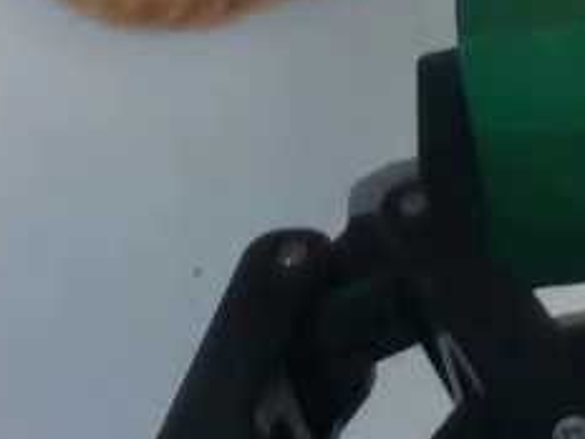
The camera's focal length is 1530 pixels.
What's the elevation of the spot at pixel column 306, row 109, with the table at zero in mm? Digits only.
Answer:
0
